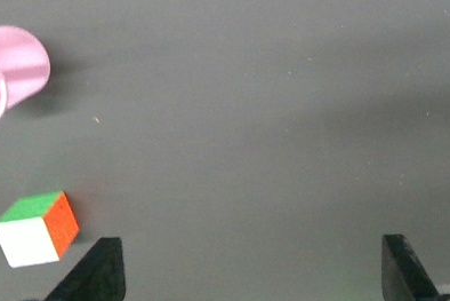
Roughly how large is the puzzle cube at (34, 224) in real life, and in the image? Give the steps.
Actual size ≈ 8.7 cm
Opposite edges: (24, 198), (49, 261)
Size in pixels = √((49 - 24)² + (261 - 198)²) = 68 px
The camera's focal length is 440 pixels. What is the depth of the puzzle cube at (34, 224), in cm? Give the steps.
Distance = focal length × actual size / size in pixels = 440 × 8.7 / 68 = 56.3 cm
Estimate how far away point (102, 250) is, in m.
0.137
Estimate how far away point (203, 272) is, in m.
0.603
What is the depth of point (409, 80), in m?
0.519
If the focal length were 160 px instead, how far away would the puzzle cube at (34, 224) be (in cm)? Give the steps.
Distance = focal length × actual size / size in pixels = 160 × 8.7 / 68 = 20.5 cm
